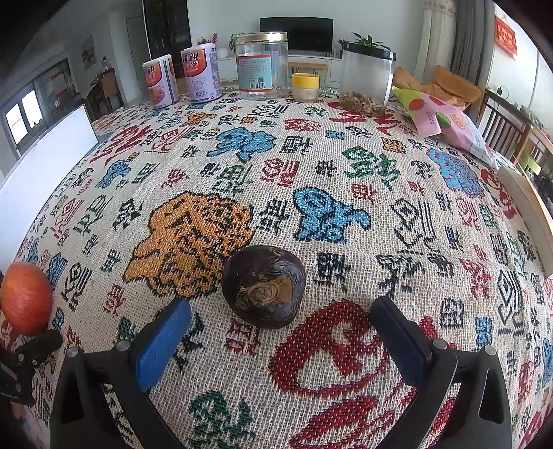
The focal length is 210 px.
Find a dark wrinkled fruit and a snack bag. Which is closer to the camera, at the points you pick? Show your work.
Dark wrinkled fruit: pixel (263, 278), depth ≈ 9.2 cm
Snack bag: pixel (432, 116), depth ≈ 20.3 cm
Comparison: 9.2 < 20.3
Closer to the camera: dark wrinkled fruit
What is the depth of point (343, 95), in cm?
27.5
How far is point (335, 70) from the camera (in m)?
1.78
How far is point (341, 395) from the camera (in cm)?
8.0
